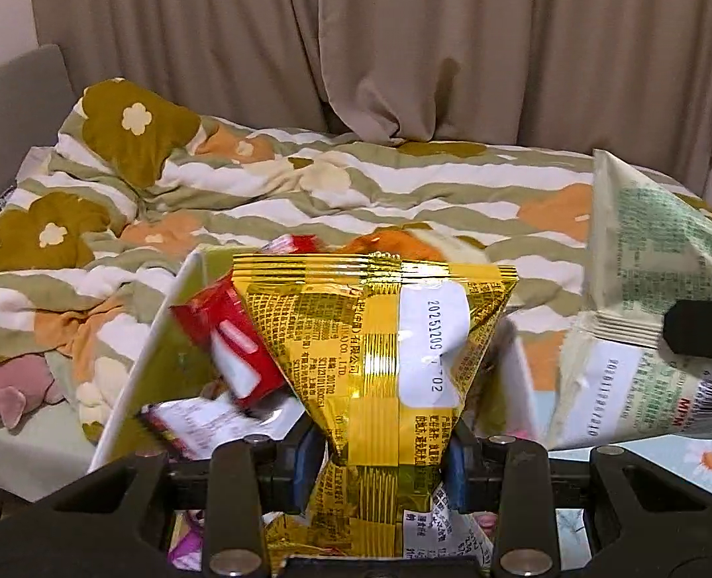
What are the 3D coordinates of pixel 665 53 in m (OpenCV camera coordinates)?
(0.911, -0.717, 1.139)

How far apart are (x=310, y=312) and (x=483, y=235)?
893 mm

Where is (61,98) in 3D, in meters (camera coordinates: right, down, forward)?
(-0.940, -0.609, 1.285)

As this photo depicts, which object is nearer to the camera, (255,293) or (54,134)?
(255,293)

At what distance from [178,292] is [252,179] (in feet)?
2.523

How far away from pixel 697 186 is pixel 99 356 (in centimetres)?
170.2

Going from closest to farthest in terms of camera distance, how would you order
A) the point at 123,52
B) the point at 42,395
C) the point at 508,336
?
the point at 508,336 → the point at 42,395 → the point at 123,52

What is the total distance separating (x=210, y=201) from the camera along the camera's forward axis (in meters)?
1.079

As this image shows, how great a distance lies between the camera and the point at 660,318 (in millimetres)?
152

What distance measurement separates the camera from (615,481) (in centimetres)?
7.9

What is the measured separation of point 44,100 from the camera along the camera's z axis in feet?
3.943

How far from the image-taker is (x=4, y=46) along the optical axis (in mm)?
1092

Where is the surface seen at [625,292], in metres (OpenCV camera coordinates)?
(0.099, 0.000, 0.163)

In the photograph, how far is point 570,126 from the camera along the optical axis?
1.365m

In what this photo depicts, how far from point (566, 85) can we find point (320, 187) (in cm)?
83.0

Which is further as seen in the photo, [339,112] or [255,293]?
[339,112]

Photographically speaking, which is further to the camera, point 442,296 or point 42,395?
point 42,395

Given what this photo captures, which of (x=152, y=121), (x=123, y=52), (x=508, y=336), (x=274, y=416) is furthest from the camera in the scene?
(x=123, y=52)

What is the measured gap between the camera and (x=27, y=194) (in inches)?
38.26

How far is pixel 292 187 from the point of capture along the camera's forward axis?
109.6cm

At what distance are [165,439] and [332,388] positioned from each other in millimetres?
147

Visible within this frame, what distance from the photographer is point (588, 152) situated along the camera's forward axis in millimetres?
1390

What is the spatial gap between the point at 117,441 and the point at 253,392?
10.2cm
